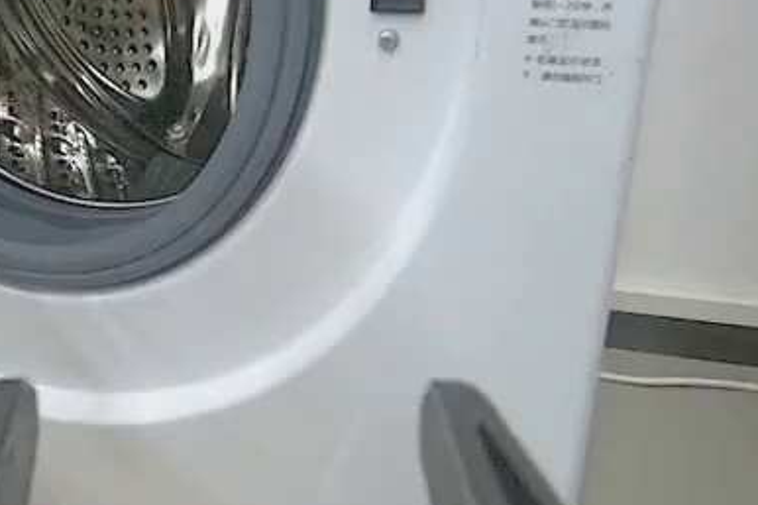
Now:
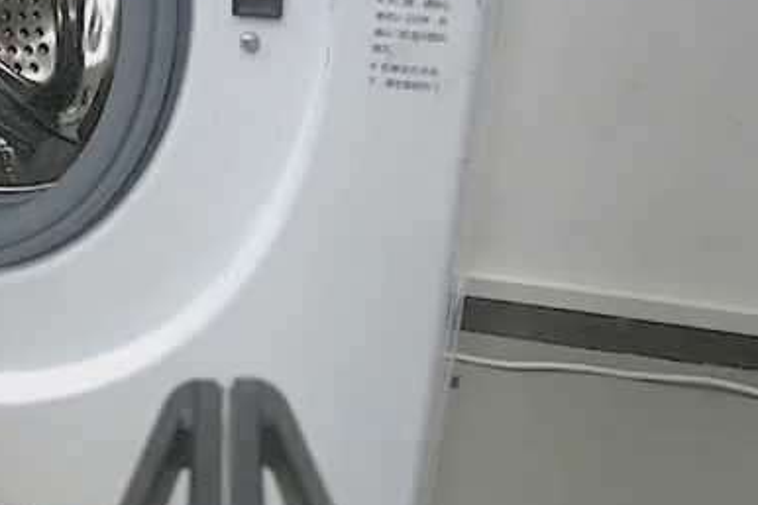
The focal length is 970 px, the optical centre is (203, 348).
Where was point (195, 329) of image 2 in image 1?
[331, 342]
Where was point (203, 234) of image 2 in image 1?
[336, 245]
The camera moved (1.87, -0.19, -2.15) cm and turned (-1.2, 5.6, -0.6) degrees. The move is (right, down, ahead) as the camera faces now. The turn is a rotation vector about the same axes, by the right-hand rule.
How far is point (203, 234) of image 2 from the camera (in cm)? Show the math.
Same point in image 1: (336, 245)
Lens distortion: small
With the camera's turn undone = (336, 245) rotated by (1.2, -5.6, 0.6) degrees = (242, 226)
Disparity in x = 242 - 203 = 39 px
Pixels from centre = 242 - 203 = 39 px
Depth = (focal length · move right - pixels from centre · move ahead) / disparity = (970 · 1.87 - 39 · (-2.15)) / 39 = (1813.9 - (-83.85)) / 39 = 1897.75 / 39 = 48.7 cm
